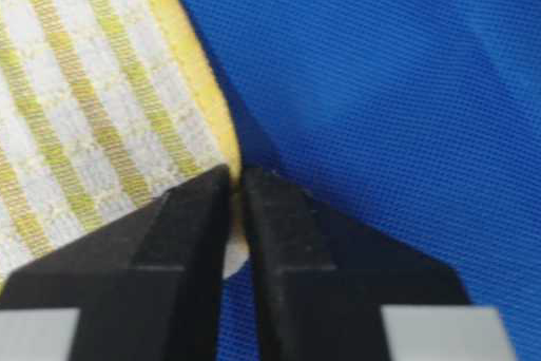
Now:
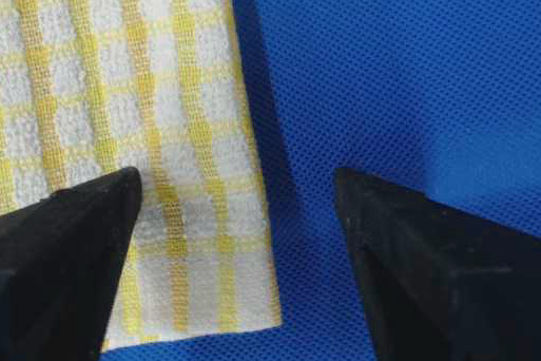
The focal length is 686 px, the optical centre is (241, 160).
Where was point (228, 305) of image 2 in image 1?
out of view
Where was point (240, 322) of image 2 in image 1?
out of view
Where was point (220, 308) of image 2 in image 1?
out of view
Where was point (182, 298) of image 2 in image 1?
out of view
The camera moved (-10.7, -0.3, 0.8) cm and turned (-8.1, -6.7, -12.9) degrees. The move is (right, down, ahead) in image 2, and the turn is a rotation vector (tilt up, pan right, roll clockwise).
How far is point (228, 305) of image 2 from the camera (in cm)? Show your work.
In image 1: out of view, so can't triangulate
Depth: about 16.6 cm
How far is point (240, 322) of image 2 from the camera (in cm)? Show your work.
In image 1: out of view, so can't triangulate
Depth: about 16.6 cm
